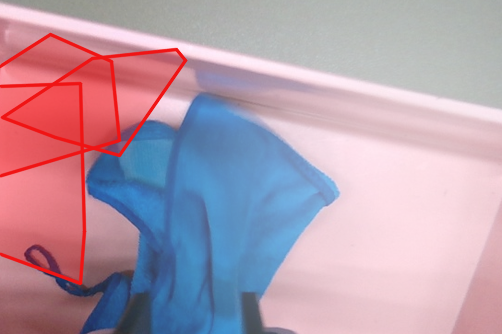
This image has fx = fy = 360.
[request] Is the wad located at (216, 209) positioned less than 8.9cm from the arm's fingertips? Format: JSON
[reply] {"result": true}
